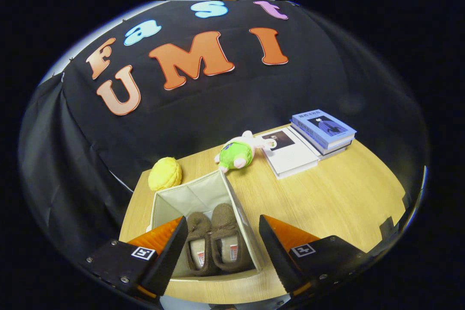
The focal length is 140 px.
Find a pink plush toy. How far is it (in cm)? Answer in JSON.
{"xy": [234, 156], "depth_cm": 46.7}
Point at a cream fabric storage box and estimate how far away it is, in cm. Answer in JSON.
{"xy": [196, 196], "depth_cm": 37.8}
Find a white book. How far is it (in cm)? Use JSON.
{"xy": [292, 158], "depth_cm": 45.1}
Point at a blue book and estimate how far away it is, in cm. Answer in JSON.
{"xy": [328, 130], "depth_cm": 39.9}
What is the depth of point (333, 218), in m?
0.260
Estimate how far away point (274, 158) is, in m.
0.483
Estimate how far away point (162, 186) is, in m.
0.548
